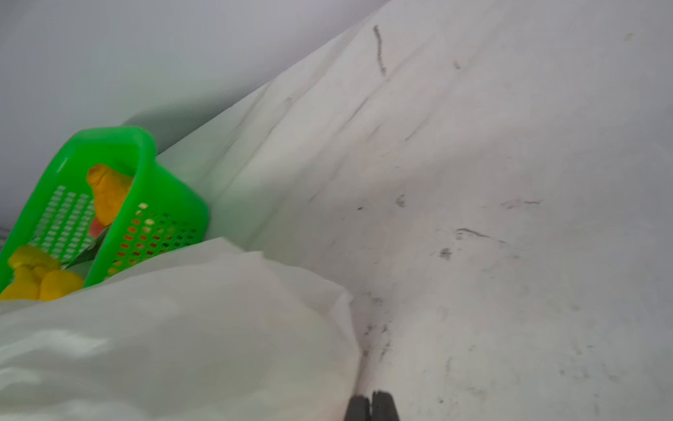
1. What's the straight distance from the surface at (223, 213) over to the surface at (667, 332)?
Approximately 14.8 in.
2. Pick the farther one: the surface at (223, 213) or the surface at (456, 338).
The surface at (223, 213).
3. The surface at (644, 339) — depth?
Approximately 5.8 in.
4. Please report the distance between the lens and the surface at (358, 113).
Approximately 12.5 in.
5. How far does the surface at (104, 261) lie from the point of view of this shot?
Approximately 11.3 in.
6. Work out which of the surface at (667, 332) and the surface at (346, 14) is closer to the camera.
The surface at (667, 332).
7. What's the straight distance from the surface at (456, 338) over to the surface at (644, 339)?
Approximately 3.7 in.
